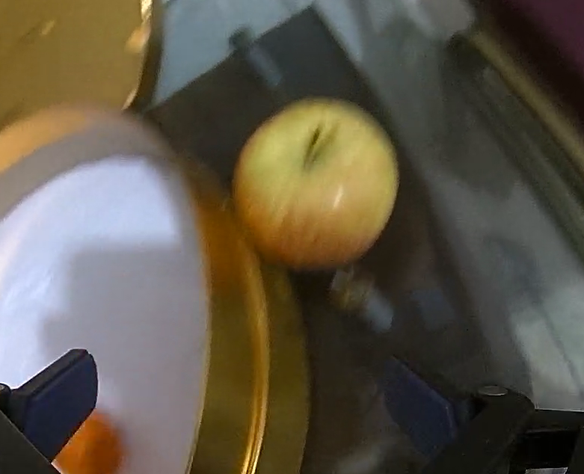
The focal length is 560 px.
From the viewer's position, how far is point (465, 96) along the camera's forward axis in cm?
37.3

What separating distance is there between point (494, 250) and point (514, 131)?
8.7 centimetres

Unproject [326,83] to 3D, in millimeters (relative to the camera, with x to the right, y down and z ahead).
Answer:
(28, -119, 423)

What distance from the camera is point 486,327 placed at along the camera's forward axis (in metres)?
0.298

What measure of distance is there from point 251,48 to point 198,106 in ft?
0.229

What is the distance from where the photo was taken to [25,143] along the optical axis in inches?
14.34

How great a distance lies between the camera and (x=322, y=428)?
11.47 inches

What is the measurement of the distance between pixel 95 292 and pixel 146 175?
0.275 ft

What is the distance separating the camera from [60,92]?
0.390 meters

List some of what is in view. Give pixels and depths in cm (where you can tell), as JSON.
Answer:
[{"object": "box", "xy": [237, 329], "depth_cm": 22.7}, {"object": "apple", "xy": [314, 182], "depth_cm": 25.0}, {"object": "glass tabletop", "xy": [490, 227]}]

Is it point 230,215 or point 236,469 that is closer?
point 236,469

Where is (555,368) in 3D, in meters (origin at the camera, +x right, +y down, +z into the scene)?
(0.146, 0.070, 0.276)

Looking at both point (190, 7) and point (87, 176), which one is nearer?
point (87, 176)

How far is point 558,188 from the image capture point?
0.315m

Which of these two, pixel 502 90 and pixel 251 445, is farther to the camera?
pixel 502 90

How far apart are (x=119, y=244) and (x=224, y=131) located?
0.478ft

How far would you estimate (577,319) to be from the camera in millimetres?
283

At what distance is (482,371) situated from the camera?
287 mm
